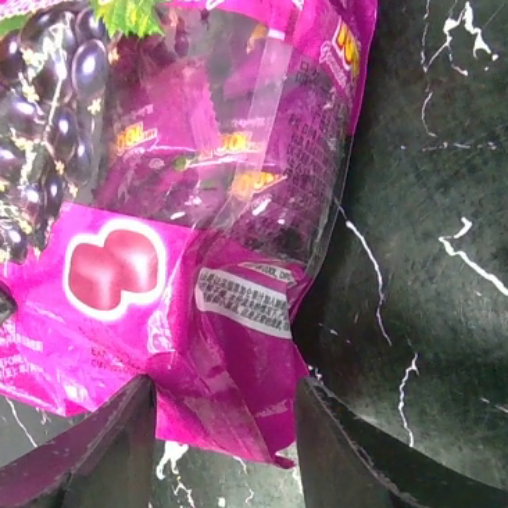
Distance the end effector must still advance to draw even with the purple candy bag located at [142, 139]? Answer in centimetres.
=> 3.7cm
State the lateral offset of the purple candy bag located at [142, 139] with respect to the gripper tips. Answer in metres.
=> 0.019m left
